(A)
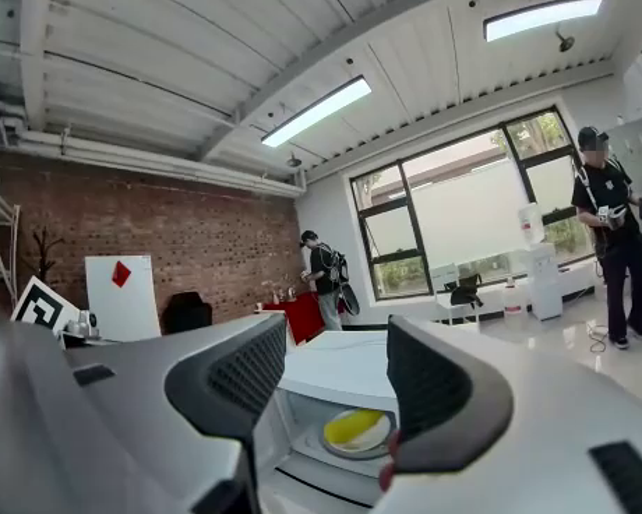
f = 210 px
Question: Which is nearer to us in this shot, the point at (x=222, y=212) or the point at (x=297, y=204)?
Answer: the point at (x=222, y=212)

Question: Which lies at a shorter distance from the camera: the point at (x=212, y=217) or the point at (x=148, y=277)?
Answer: the point at (x=148, y=277)

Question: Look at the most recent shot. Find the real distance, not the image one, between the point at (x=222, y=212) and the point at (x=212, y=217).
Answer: 0.17 meters

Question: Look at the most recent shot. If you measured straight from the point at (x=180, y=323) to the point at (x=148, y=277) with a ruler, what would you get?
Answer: 0.84 meters

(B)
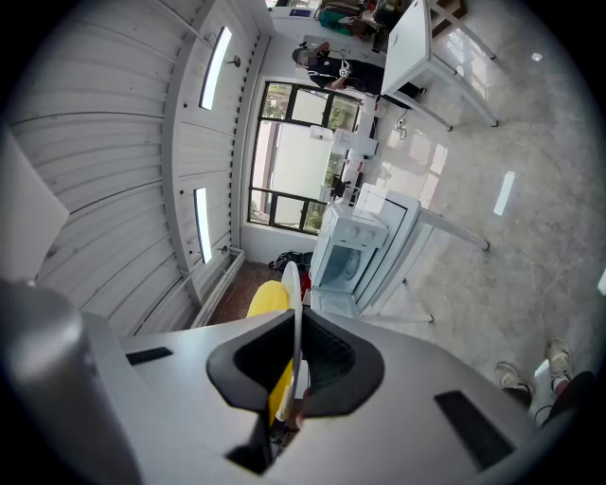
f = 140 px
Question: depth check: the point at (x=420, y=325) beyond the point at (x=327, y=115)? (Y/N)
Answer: N

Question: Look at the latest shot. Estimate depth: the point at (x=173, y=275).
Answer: 1.77 meters

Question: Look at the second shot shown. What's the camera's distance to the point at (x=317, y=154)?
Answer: 3.07 meters

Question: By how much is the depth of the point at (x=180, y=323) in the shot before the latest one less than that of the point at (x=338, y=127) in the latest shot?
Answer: 0.66 meters

